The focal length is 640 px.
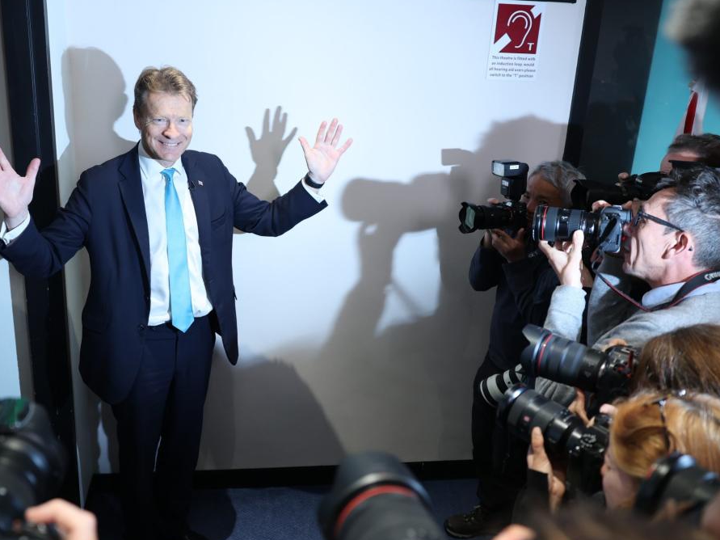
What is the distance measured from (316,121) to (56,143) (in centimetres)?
88

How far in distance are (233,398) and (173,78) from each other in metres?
1.30

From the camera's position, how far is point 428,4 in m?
2.21

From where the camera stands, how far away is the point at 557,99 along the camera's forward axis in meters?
2.44

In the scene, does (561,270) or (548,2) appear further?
(548,2)

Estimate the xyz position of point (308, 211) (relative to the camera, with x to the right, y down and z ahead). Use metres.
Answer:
(-0.17, -0.19, 2.10)

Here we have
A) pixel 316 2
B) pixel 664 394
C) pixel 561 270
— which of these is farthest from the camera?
pixel 316 2

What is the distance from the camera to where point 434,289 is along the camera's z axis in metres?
2.59

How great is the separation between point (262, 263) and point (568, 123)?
1276 mm

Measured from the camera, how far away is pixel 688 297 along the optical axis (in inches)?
65.5

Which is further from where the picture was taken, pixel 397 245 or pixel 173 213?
pixel 397 245

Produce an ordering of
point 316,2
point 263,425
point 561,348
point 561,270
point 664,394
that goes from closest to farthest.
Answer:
point 664,394
point 561,348
point 561,270
point 316,2
point 263,425

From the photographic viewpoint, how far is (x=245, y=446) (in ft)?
8.64

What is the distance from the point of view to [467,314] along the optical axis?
2659 mm

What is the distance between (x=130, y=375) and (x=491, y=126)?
1.55 meters

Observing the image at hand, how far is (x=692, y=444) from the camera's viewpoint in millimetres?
1013

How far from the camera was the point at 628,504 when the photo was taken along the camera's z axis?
3.33ft

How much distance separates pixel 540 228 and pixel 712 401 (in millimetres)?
831

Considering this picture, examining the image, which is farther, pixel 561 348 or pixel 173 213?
pixel 173 213

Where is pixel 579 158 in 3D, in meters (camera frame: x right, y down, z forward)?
(0.85, -0.44, 2.56)

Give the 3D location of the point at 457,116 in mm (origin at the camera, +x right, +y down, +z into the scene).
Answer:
(356, -566, 2367)

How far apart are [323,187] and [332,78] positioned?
1.26ft

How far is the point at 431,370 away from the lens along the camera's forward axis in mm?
2725
